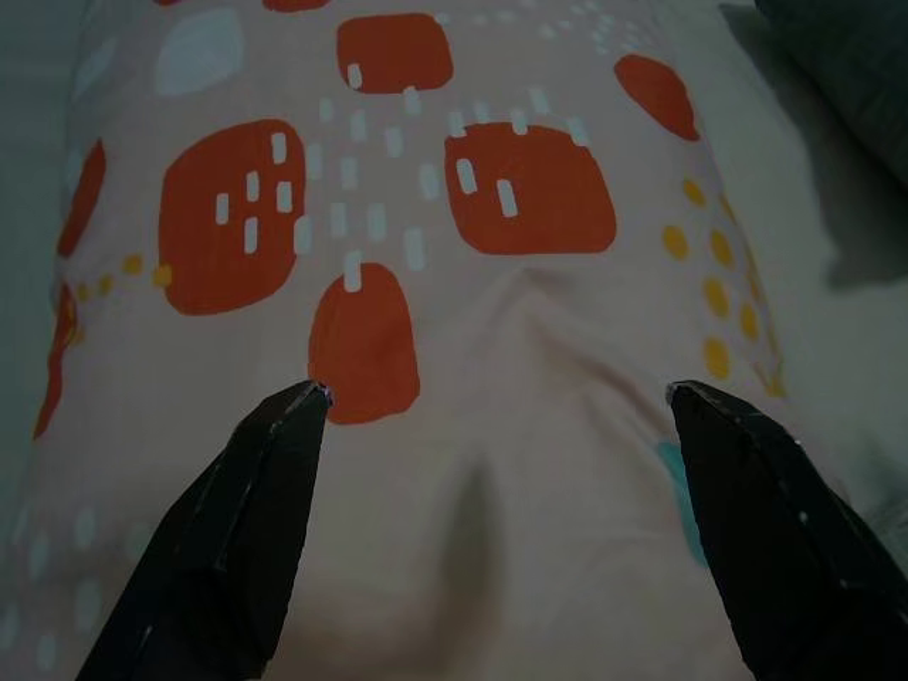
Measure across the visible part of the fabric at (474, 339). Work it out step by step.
Physical size ≈ 31.2 cm
Opposite edges: (54, 338), (773, 340)
Size in the image = √((773 - 54)² + (340 - 338)²) = 719 px
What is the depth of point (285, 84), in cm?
25.8
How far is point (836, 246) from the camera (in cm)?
39.0
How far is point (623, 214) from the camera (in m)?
0.227
